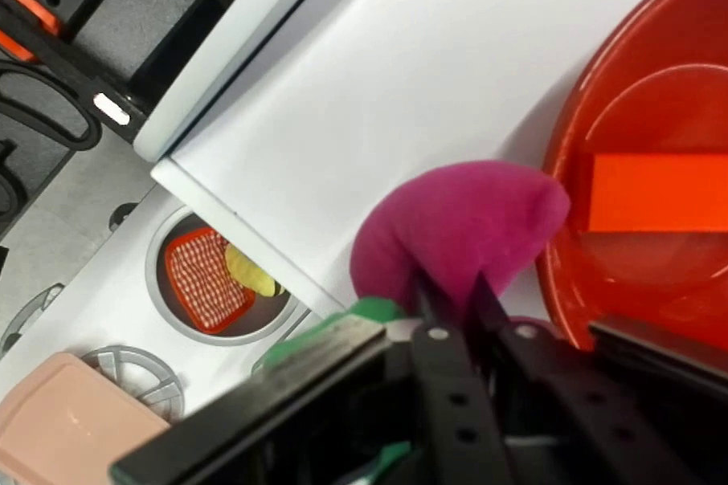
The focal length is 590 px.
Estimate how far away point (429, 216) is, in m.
0.16
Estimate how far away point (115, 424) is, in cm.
63.1
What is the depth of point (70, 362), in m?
0.60
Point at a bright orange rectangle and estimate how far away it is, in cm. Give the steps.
Position in the image: (708, 193)
Edge pixels: (709, 232), (710, 154)
Span in pixels = sqrt((710 - 709)^2 + (232 - 154)^2) = 78 px
Physical span ≈ 2.6 cm
Distance = focal length * physical span / span in pixels = 590 * 2.6 / 78 = 19.7 cm
